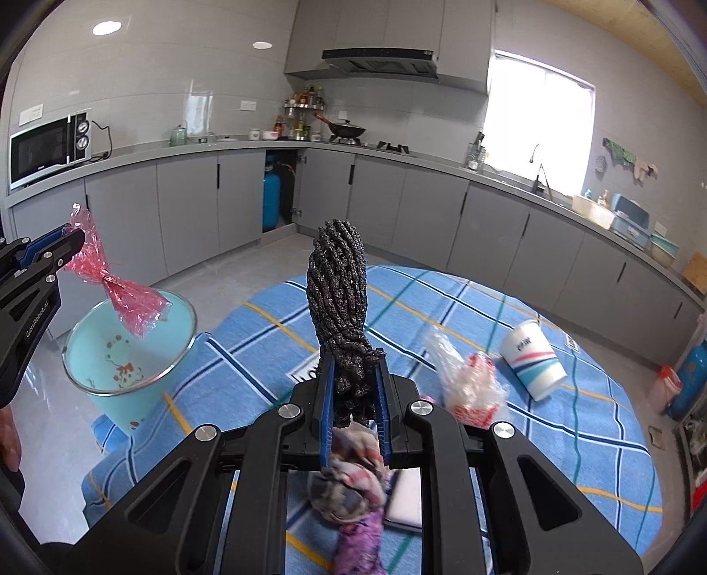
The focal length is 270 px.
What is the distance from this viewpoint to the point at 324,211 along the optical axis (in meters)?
2.147

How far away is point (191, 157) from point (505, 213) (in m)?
1.897

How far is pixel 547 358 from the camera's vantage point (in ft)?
0.854

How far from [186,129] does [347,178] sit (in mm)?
1271

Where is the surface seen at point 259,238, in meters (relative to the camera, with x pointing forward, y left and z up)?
(1.931, 0.677, 0.387)

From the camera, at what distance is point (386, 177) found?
5.902ft

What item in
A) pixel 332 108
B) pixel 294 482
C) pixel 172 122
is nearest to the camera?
pixel 294 482

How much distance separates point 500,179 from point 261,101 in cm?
218.8

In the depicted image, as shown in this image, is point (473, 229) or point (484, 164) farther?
point (484, 164)

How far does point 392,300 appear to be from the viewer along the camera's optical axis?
418mm

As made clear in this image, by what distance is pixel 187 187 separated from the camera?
4.002 feet

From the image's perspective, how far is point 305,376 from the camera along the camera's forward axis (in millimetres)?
269

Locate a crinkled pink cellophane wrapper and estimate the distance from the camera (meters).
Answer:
(117, 288), 0.159 meters

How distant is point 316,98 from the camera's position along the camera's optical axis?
219.2 cm

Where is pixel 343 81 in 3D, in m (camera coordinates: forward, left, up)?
(2.109, 0.065, 2.053)

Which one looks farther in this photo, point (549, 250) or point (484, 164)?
point (484, 164)

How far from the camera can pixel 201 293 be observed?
4.536ft

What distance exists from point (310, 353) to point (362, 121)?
8.295 ft
